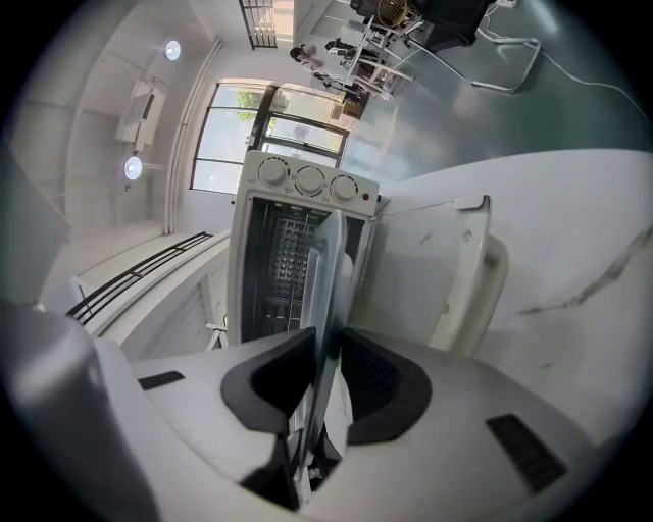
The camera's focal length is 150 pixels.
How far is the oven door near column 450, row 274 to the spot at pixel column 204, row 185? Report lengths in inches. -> 209.6
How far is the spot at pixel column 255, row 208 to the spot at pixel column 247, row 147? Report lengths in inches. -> 185.7
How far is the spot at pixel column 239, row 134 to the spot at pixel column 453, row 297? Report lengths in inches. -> 205.8
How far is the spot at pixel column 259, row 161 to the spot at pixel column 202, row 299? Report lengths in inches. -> 146.6
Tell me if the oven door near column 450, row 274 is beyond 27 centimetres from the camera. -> no
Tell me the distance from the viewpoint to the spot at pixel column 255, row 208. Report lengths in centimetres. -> 25.6
